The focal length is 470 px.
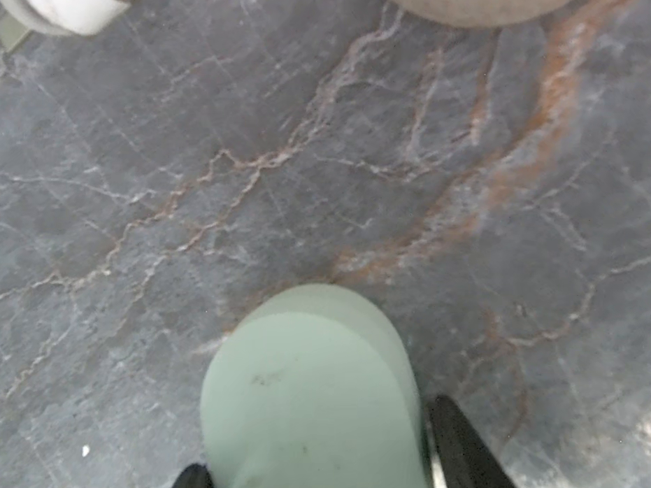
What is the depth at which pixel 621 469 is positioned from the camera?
4.26 inches

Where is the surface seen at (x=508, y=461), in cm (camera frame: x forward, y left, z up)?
(11.4, -4.3, -4.6)

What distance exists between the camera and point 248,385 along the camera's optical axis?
0.291 feet

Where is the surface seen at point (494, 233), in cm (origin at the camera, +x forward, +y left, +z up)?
(10.5, -3.9, 0.3)

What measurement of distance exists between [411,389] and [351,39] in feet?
0.229

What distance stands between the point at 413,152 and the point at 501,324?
0.042 meters

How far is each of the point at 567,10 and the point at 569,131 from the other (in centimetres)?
2.4

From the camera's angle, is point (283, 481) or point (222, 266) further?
point (222, 266)

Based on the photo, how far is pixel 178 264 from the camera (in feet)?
0.402

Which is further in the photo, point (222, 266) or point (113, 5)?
point (222, 266)

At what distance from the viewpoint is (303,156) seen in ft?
0.360

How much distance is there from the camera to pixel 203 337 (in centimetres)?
12.4

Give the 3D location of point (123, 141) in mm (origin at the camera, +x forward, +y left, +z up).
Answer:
(121, 51, 25)

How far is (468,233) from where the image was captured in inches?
4.19

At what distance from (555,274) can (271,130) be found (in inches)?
2.83

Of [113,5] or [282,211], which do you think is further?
[282,211]

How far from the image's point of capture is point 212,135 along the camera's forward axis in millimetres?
114

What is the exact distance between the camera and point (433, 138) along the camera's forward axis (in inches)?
4.07

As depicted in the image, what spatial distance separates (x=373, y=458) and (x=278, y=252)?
0.158 feet

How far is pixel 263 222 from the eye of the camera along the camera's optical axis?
0.377 feet

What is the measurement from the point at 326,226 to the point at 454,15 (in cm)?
5.2
